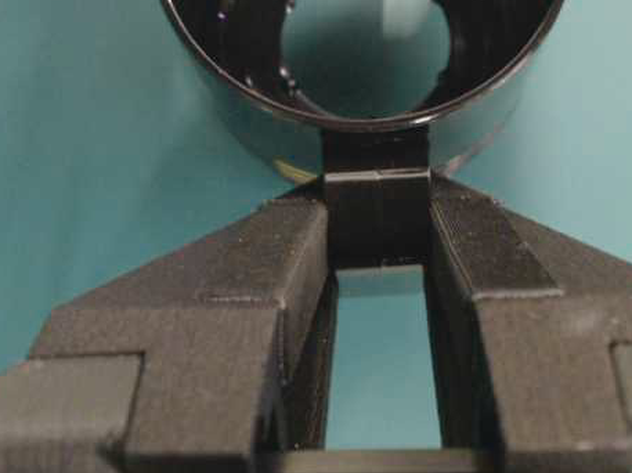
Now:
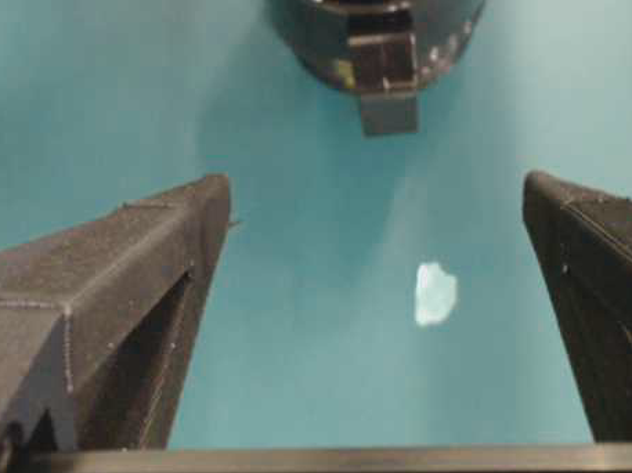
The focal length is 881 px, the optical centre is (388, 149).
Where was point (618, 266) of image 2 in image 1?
on the gripper
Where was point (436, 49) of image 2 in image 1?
moved
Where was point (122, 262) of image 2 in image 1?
on the gripper
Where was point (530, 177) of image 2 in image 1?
moved
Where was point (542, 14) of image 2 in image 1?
out of view
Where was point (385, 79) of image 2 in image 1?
moved
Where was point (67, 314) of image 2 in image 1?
on the gripper
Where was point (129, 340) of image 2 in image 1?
on the gripper
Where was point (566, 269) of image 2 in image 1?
on the gripper
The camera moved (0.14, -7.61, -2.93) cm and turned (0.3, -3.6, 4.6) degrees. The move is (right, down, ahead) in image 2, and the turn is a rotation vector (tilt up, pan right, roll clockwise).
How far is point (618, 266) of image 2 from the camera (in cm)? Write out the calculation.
Match in image 1: it moves with the camera, so can't triangulate
Estimated depth ~ 11.7 cm
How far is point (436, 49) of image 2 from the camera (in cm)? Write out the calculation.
Match in image 1: it moved, so can't triangulate
Estimated depth ~ 26.2 cm
